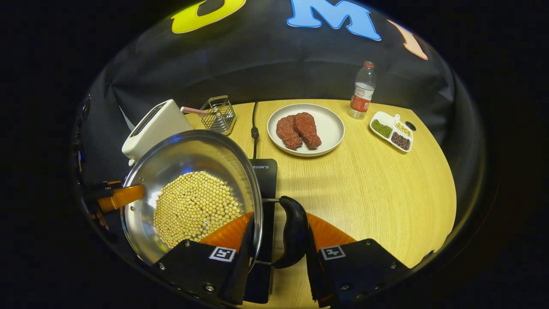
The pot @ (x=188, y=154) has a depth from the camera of 7.8 in.
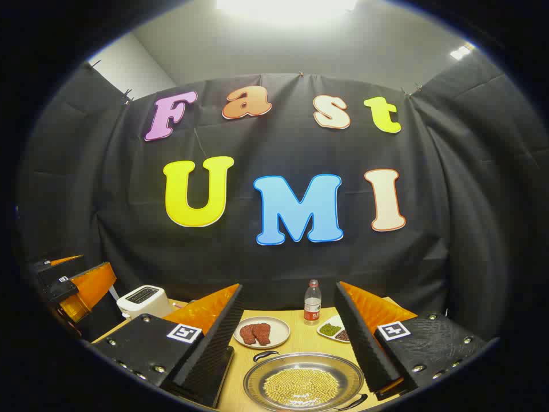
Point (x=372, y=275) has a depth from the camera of 25.4 in.
